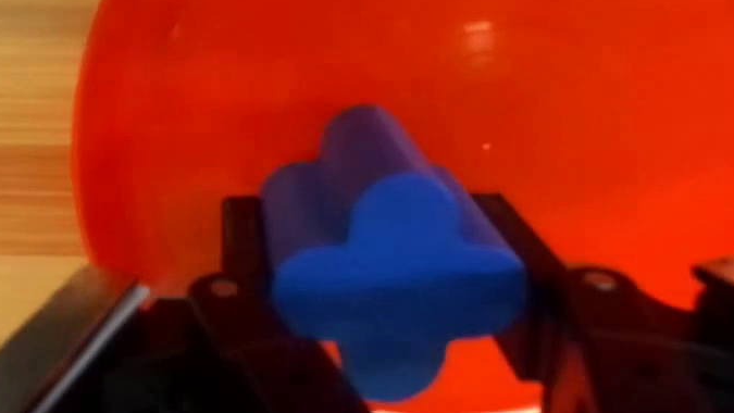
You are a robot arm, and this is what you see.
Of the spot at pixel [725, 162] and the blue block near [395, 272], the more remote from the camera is the spot at pixel [725, 162].
